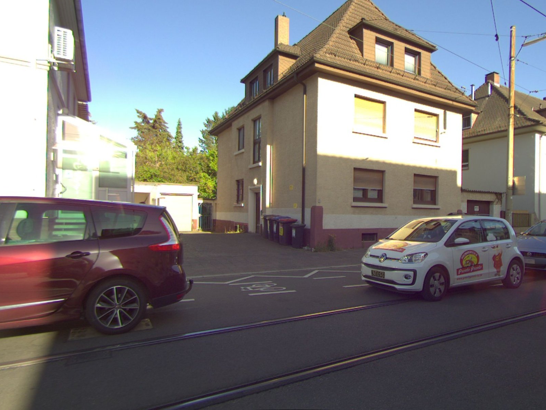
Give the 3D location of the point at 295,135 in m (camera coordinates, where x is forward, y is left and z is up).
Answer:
(14.34, -0.97, 2.84)

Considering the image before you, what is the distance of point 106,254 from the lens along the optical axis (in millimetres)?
4128

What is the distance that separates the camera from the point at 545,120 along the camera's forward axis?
19574 millimetres

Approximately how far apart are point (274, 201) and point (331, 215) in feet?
11.7

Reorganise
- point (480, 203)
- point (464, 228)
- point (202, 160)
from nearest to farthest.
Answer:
point (464, 228) < point (480, 203) < point (202, 160)

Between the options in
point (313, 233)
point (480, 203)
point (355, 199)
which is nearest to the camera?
point (313, 233)

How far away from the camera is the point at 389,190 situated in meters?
14.7

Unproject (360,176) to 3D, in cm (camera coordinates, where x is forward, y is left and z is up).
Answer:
(1420, -377, 115)

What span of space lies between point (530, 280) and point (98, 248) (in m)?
8.33

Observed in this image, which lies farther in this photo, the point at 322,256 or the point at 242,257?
the point at 322,256

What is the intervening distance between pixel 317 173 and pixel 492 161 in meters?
16.6

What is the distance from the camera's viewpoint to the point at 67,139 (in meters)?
11.2

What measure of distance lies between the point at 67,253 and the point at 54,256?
0.42 feet

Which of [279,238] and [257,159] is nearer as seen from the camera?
[279,238]

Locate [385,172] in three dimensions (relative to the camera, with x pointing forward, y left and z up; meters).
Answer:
(14.62, -4.99, 1.40)

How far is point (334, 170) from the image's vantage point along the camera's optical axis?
43.9 ft

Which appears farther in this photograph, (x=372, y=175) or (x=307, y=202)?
(x=372, y=175)

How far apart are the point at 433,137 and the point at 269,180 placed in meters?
8.44

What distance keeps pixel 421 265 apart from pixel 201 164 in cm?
4347

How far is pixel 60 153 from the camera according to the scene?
11.3 metres

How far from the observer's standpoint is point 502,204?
1850cm

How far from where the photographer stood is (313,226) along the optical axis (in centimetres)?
1289

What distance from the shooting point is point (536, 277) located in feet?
24.1
